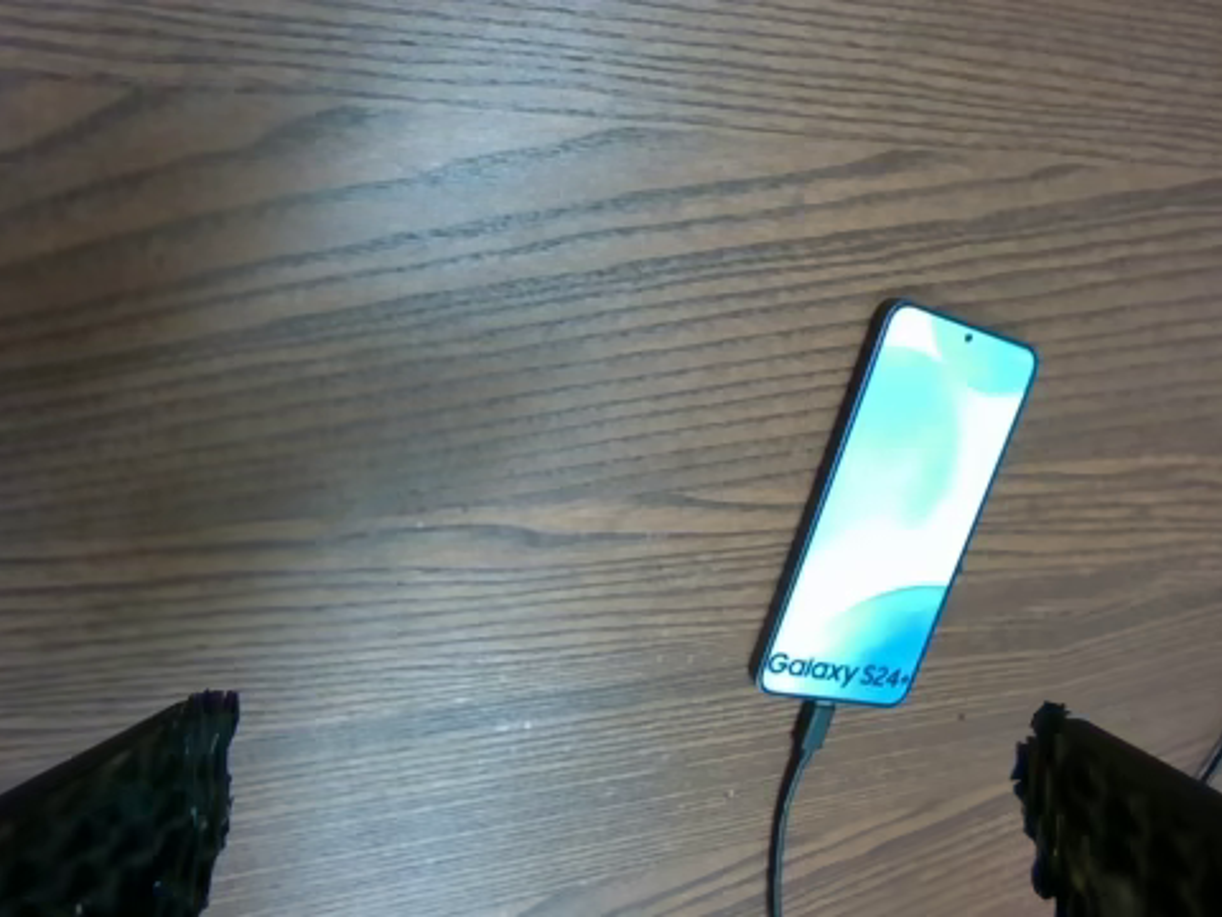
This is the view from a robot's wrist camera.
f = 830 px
Along its longest axis, the phone located at (943,373) measures 0.155m.
Seen from the camera, the phone located at (943,373) lies at a depth of 0.308m.
